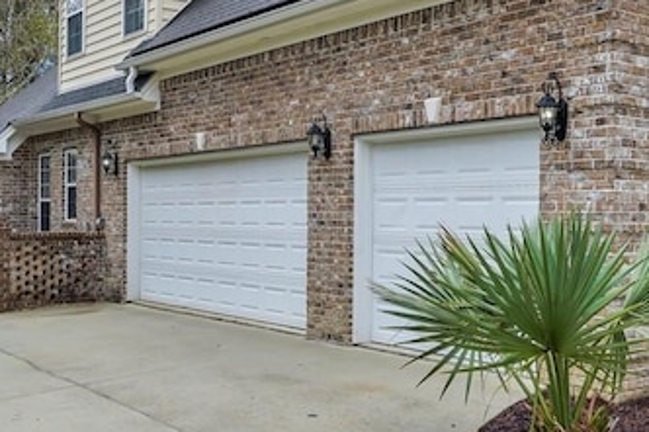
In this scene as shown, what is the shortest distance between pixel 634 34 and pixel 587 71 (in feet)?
1.46

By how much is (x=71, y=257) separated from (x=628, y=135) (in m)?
9.06

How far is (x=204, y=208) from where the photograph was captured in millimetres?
10977

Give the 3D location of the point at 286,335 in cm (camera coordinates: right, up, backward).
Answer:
(-44, -137, -917)

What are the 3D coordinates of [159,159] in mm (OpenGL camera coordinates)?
(-2396, 824, -11589)

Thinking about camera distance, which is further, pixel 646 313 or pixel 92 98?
pixel 92 98

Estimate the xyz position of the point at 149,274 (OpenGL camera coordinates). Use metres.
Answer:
(-2.67, -0.90, -12.23)

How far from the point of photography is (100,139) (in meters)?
13.1

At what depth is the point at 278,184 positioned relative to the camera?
957 cm

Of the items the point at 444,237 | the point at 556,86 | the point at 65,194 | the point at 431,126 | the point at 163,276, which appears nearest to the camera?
the point at 444,237

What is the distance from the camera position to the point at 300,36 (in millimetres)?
8827

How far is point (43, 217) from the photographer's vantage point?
15.8 m

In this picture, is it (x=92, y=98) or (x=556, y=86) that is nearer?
(x=556, y=86)

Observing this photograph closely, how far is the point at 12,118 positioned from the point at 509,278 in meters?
14.5

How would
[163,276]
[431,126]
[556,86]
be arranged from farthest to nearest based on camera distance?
[163,276] > [431,126] > [556,86]

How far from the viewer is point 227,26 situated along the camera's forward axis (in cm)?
928

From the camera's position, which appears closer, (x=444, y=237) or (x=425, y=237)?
(x=444, y=237)

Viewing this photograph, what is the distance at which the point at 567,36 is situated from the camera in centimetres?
609

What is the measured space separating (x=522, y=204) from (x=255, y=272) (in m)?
4.28

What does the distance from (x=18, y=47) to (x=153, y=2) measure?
1343 cm

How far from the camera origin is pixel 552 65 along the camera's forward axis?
20.4 feet

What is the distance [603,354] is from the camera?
4151 mm

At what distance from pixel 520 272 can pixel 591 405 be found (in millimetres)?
1013
